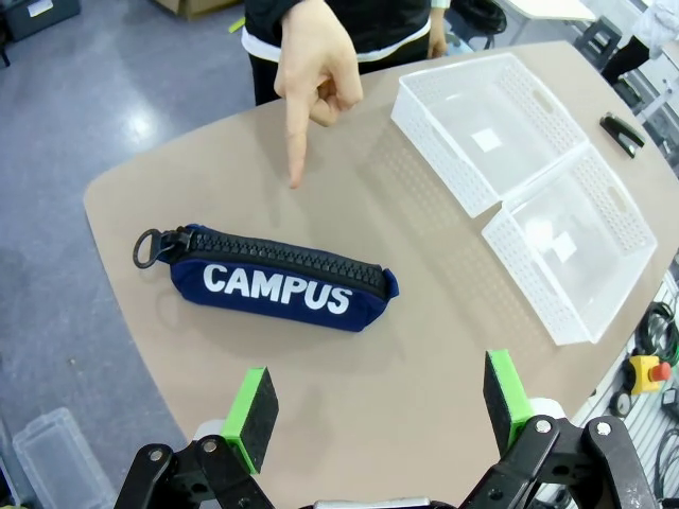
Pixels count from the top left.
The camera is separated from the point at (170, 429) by 44 inches.
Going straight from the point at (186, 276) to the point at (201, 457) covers 11 inches.
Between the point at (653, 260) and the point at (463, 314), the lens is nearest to the point at (463, 314).
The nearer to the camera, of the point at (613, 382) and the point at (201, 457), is the point at (201, 457).
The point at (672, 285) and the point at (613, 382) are 16 inches apart.
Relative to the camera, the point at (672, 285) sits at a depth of 30 inches.
